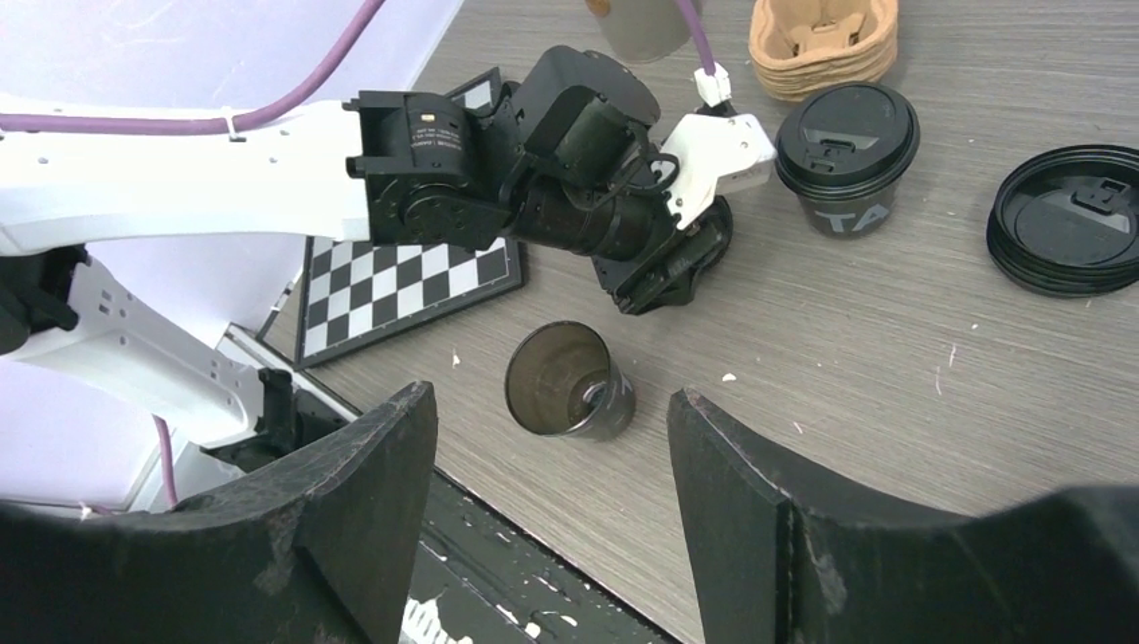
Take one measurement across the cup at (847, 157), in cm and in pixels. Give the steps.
True size ~ 8.4 cm
Edges: (779, 129), (898, 178)
Size in the image = sqrt((898 - 779)**2 + (178 - 129)**2) = 129 px
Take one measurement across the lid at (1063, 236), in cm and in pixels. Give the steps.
True size ~ 9.6 cm
Edges: (1063, 148), (1063, 294)
Size in the image = 294 - 148 = 146 px
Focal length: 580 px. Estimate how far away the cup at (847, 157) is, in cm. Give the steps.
Distance from the camera = focal length * true size / size in the image = 580 * 8.4 / 129 = 37.8 cm
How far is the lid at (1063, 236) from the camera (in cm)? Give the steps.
Distance from the camera = focal length * true size / size in the image = 580 * 9.6 / 146 = 38.1 cm
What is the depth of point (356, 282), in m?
0.688
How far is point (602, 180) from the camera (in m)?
0.333
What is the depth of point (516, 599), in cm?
48.0
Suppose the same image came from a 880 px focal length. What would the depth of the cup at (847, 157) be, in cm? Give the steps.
Distance from the camera = focal length * true size / size in the image = 880 * 8.4 / 129 = 57.3 cm
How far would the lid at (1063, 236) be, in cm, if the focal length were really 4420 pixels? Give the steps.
Distance from the camera = focal length * true size / size in the image = 4420 * 9.6 / 146 = 290.6 cm
